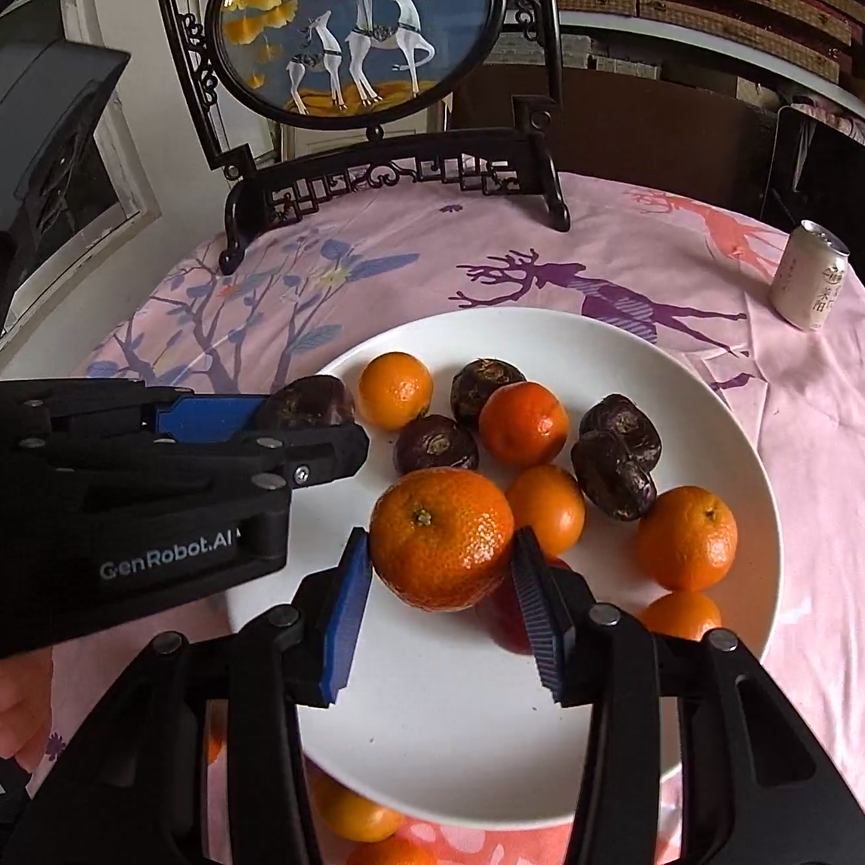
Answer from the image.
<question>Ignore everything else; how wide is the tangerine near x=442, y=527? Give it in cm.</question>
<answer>It's about 3.9 centimetres across.</answer>
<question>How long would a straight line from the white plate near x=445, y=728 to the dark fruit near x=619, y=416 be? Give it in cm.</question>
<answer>Close to 16.3 centimetres.</answer>
